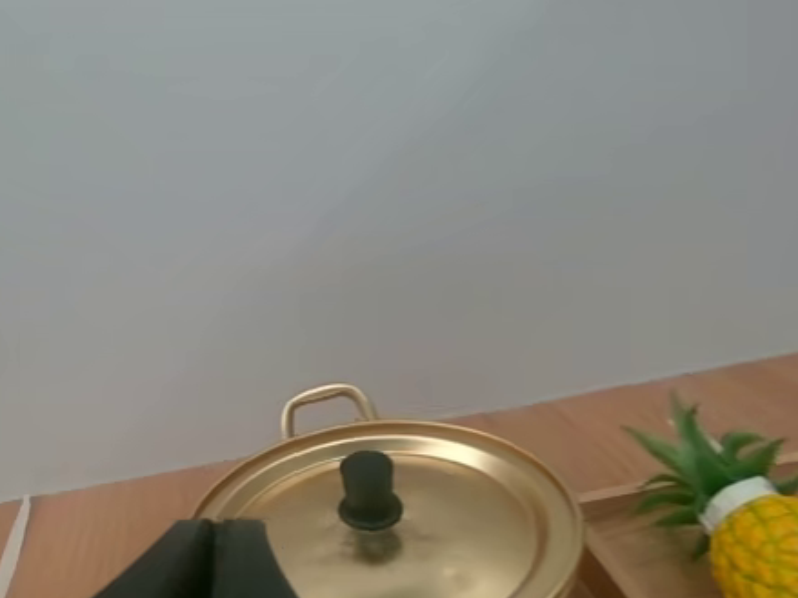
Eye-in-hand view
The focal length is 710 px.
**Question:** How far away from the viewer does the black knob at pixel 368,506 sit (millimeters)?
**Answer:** The picture puts the black knob at pixel 368,506 at a depth of 295 mm.

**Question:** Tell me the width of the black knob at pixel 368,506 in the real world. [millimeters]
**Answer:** The real width of the black knob at pixel 368,506 is roughly 20 mm.

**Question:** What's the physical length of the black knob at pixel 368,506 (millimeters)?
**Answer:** Based on the photo, the length of the black knob at pixel 368,506 is estimated at 33 mm.

